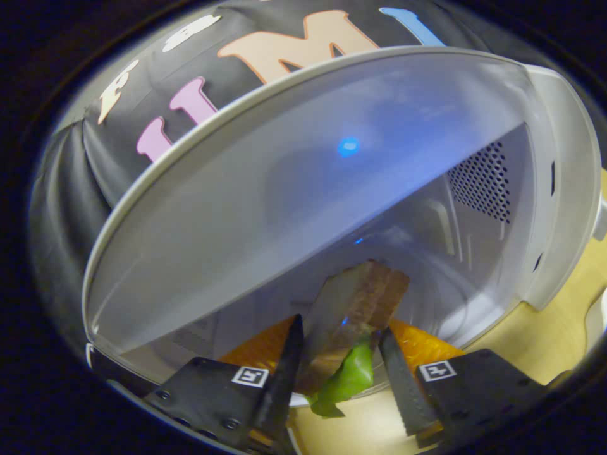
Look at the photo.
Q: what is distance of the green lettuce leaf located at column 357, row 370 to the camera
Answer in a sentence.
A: In this image, the depth of the green lettuce leaf located at column 357, row 370 is roughly 7.7 cm.
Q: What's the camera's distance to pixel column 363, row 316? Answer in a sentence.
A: The depth of pixel column 363, row 316 is 8.6 cm.
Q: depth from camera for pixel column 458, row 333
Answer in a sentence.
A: The distance from the camera to pixel column 458, row 333 is 11.8 cm.
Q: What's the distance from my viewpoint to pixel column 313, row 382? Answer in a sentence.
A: The camera sees pixel column 313, row 382 at a depth of 7.4 cm.
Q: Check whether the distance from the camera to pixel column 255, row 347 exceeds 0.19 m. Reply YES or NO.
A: NO
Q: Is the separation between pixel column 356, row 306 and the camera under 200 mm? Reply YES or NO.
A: YES
